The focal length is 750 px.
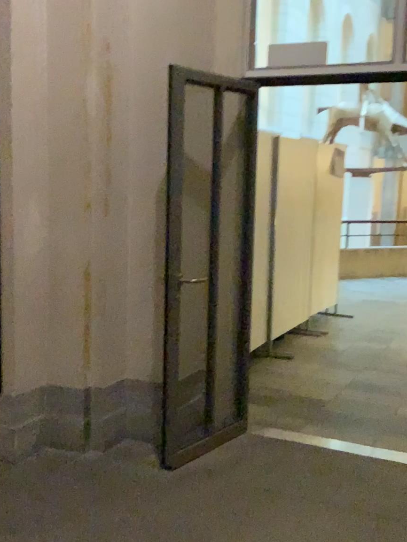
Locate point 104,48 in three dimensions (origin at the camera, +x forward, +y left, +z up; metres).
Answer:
(4.08, 0.54, 1.21)

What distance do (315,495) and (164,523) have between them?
0.83 meters

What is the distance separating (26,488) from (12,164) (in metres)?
1.71

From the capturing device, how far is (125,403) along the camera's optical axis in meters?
4.39

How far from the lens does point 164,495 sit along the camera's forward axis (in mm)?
3728

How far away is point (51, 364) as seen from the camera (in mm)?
4226

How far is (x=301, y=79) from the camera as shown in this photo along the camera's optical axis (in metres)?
4.42

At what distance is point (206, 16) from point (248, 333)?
1.96m

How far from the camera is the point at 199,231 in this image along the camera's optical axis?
179 inches

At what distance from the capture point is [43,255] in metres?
4.15

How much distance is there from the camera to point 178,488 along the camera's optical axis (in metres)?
3.82

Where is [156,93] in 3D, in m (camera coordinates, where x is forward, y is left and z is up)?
(4.29, 0.27, 1.01)

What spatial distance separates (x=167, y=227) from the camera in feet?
14.5

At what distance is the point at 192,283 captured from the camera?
15.0 ft

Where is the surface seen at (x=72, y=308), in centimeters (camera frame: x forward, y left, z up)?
(421, 74, -21)
